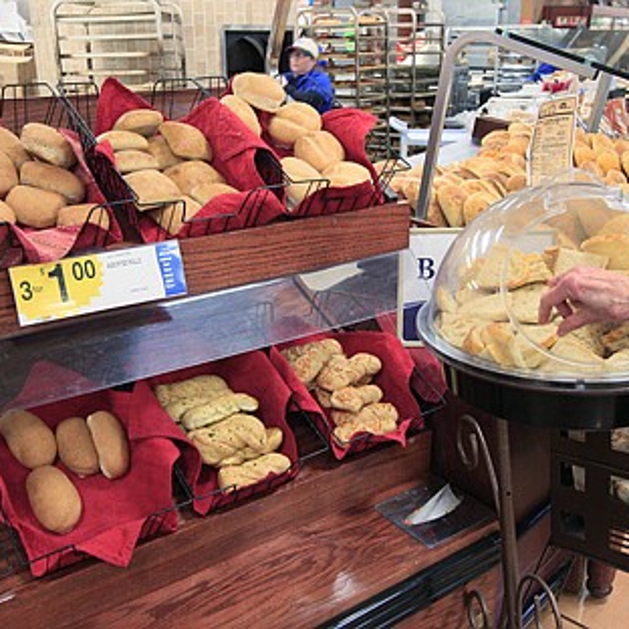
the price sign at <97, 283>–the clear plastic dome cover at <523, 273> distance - 0.77 metres.
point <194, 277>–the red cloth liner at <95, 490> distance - 0.42 metres.
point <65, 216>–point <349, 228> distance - 0.51 metres.
